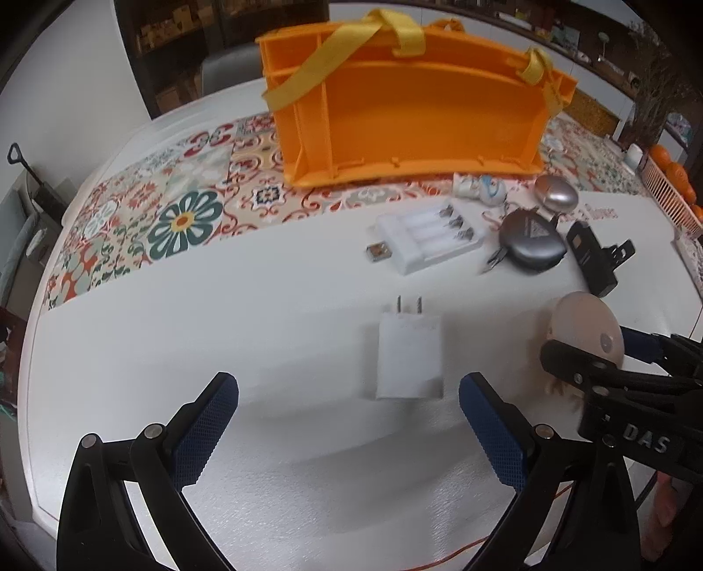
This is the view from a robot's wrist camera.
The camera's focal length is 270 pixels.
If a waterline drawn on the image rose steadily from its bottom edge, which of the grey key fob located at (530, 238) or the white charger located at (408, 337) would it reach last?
the grey key fob

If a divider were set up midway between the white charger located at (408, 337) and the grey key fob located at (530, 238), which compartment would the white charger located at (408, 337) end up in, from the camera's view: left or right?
left

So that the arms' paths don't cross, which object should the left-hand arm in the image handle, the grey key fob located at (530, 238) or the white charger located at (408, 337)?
the white charger

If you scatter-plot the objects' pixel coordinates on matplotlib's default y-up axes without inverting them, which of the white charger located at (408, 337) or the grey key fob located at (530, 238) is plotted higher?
the white charger

